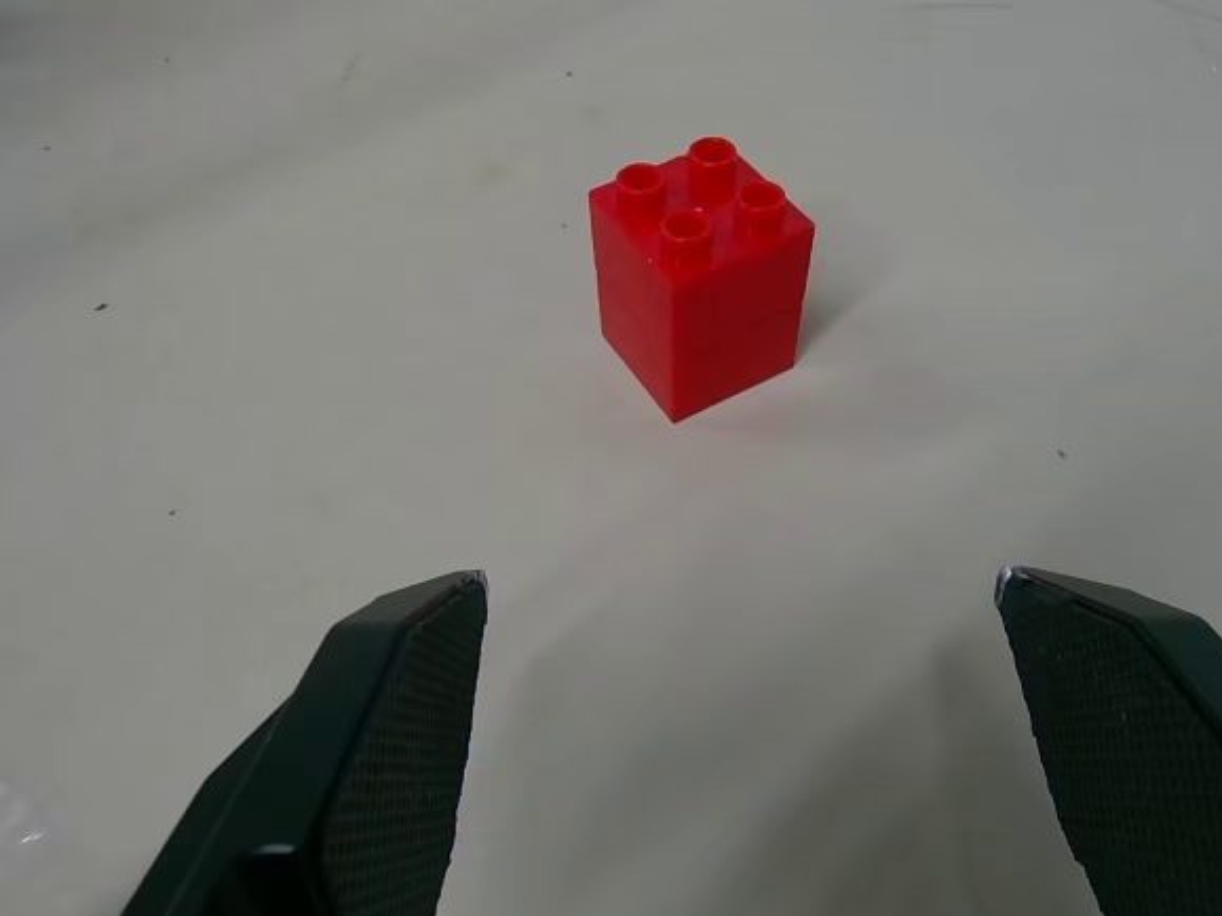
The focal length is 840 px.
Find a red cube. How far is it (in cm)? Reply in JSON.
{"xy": [701, 241], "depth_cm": 13.9}
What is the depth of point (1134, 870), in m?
0.075
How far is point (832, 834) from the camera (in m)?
0.116
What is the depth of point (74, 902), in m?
0.117
